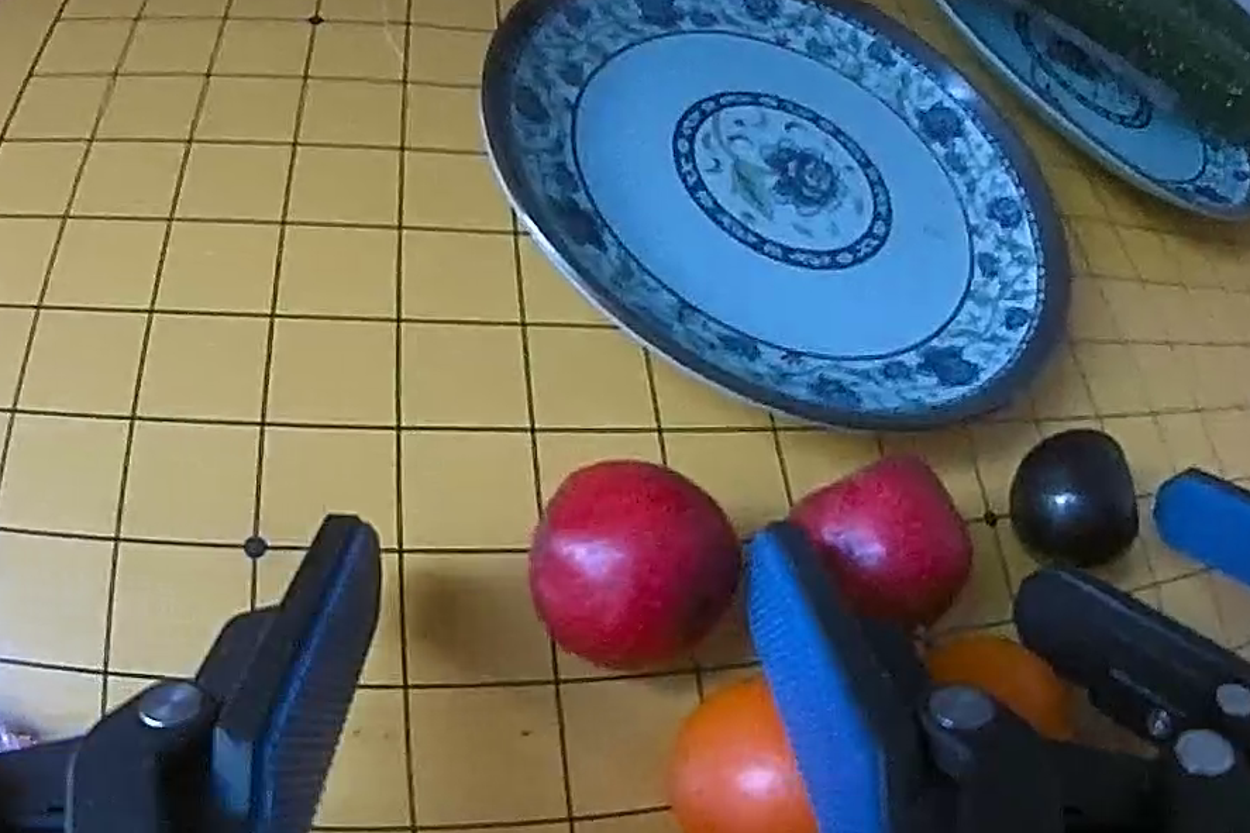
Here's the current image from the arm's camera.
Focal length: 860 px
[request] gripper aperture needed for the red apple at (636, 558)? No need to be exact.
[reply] 3 cm
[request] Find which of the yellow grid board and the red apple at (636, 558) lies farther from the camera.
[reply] The yellow grid board
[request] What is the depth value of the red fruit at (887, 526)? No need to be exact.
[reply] 12 cm
